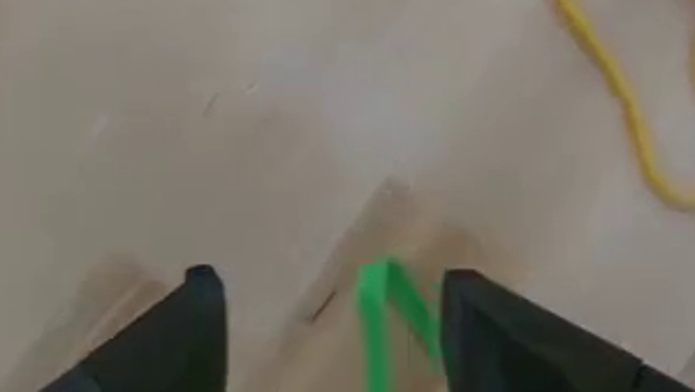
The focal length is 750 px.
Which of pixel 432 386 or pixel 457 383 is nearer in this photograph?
pixel 457 383

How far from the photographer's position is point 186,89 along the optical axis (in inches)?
6.32

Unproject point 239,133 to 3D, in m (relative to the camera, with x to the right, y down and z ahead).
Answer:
(-0.024, -0.014, 0.164)

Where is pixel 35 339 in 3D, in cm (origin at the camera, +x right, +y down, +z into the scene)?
(-6.8, 3.1, 15.8)

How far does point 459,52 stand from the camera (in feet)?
0.566

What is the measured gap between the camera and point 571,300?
0.183 meters

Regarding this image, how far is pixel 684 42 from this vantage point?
0.602ft

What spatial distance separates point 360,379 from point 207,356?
9.4 cm

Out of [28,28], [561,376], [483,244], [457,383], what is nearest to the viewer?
[561,376]

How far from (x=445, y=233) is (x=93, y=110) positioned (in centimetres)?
8.3

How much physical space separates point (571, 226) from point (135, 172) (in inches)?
3.97

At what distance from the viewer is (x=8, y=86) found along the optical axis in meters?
0.153

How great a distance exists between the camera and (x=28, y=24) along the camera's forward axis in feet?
0.501

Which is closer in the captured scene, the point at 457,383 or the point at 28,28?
the point at 457,383

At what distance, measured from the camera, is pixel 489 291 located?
0.099 meters

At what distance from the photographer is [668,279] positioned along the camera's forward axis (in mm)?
187

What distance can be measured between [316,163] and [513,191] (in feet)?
0.152

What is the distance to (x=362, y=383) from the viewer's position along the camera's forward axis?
17.4 cm

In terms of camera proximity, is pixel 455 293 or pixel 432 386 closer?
pixel 455 293

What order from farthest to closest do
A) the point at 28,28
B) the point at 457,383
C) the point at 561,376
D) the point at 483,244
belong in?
the point at 483,244
the point at 28,28
the point at 457,383
the point at 561,376

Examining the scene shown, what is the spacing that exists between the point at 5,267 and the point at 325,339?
0.072m

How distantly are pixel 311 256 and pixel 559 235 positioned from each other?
5.8 centimetres

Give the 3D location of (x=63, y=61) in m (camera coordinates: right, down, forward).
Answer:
(-0.061, -0.029, 0.155)
